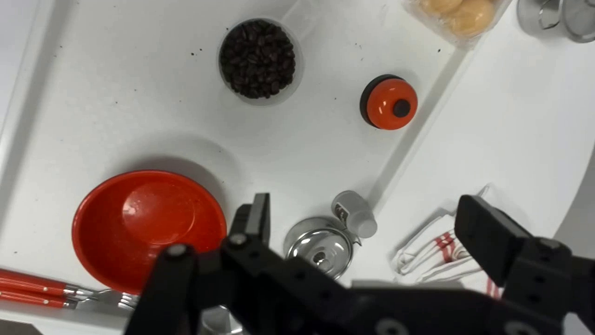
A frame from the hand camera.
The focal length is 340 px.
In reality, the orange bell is 6 cm wide.
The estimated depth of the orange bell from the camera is 40 cm.
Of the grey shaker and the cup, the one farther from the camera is the grey shaker.
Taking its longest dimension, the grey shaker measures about 8 cm.
